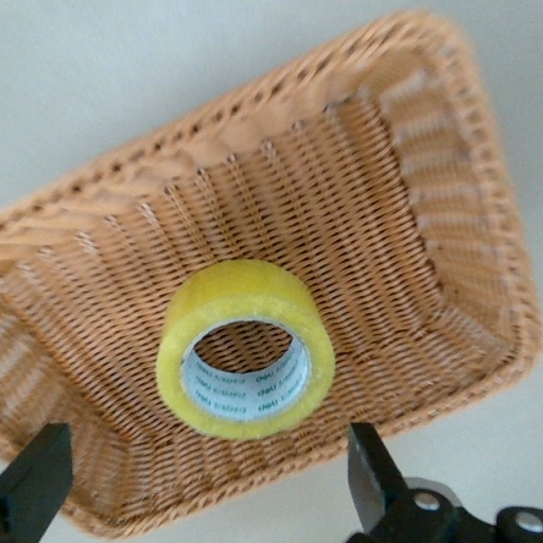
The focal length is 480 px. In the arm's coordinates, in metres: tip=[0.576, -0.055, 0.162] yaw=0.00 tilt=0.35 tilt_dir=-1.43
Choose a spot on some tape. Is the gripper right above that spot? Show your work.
Tape: at (235, 305)
Where the gripper would land: (211, 247)
Offset right in the image ≈ 0.013 m
Offset up in the image ≈ -0.017 m
Image right, in the arm's axes = (cos(yaw), sin(yaw)) = (cos(0.00), sin(0.00)) = (1.000, 0.000)
Image up, in the arm's axes = (-sin(yaw), cos(yaw)) = (0.000, 1.000)
Move = offset right · image right + offset up · image up = 0.013 · (1.000, 0.000) + (-0.017) · (0.000, 1.000) = (0.013, -0.017) m
Target = tip + move = (0.576, -0.055) + (0.013, -0.017) = (0.589, -0.072) m
Distance to move = √(0.013² + (-0.017)²) = 0.021 m
Lined up (within 0.02 m)? 0.021 ≥ 0.02, so no
